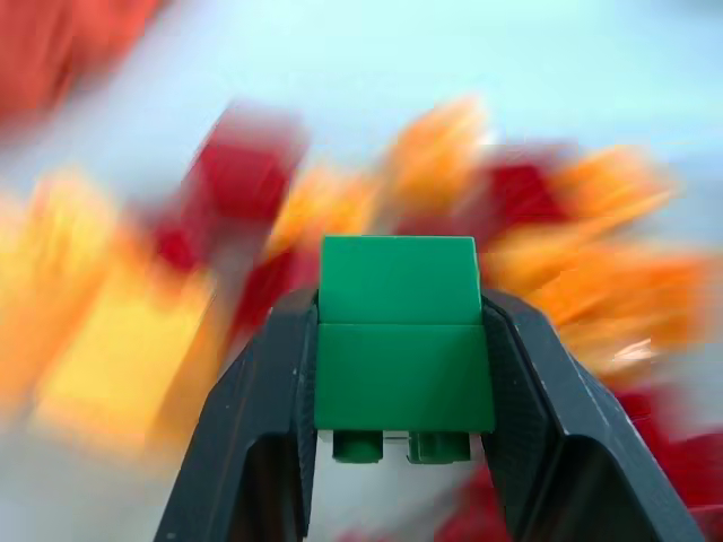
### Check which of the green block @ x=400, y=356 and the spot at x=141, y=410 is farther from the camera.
spot at x=141, y=410

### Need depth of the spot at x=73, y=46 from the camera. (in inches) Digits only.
7.7

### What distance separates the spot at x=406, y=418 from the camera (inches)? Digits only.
3.0

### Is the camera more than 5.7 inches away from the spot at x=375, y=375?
No.

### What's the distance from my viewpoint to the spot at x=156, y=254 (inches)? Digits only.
5.5

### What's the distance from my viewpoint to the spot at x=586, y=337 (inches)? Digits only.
5.3

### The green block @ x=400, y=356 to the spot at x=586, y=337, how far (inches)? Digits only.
3.2

